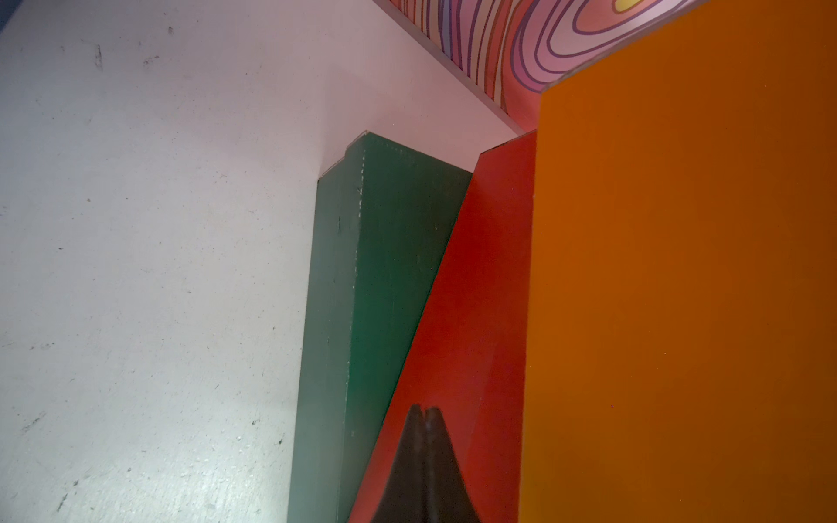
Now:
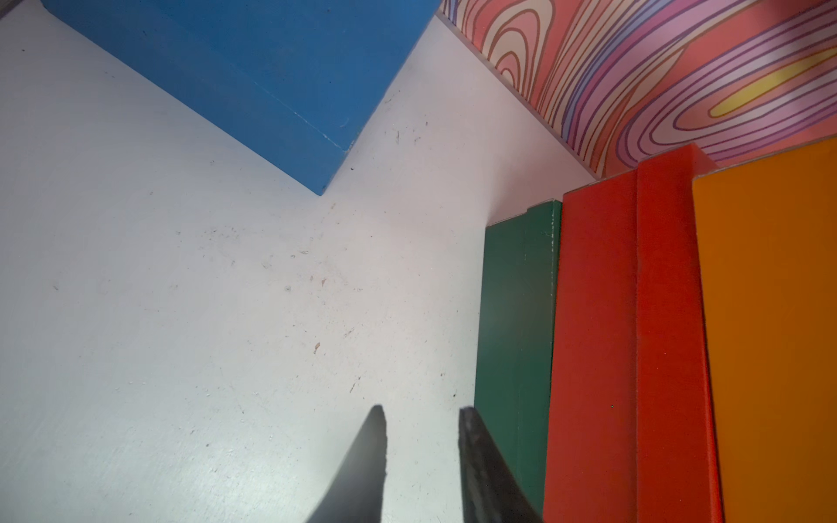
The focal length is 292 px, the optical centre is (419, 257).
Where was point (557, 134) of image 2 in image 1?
[436, 46]
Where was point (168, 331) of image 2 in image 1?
out of view
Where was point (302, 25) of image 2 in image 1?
out of view
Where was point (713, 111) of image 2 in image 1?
[617, 4]
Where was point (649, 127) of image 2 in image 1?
[545, 31]
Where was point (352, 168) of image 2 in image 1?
out of view
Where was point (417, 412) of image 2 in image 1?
[214, 485]
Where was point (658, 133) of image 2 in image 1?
[556, 39]
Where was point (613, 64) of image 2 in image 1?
out of view
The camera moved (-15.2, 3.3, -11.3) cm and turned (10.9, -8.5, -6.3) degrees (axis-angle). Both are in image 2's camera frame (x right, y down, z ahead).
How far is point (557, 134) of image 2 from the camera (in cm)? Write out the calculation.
Match in image 1: (436, 46)
Lens distortion: small, but non-square pixels can throw off triangulation
Depth by eye ~ 57.3 cm
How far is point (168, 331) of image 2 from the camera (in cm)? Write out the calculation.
Match in image 1: out of view, so can't triangulate
Depth by eye ~ 24.6 cm
